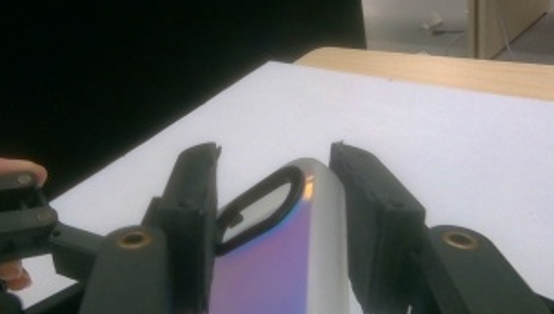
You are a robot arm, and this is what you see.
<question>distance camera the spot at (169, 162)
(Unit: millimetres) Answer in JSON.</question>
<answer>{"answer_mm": 407}</answer>
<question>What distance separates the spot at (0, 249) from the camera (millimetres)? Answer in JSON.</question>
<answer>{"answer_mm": 136}</answer>
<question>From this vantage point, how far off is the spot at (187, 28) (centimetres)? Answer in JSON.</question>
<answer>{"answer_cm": 117.4}</answer>
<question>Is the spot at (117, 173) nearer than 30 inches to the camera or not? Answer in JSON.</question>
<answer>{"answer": true}</answer>
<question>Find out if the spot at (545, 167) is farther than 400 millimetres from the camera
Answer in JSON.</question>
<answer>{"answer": false}</answer>
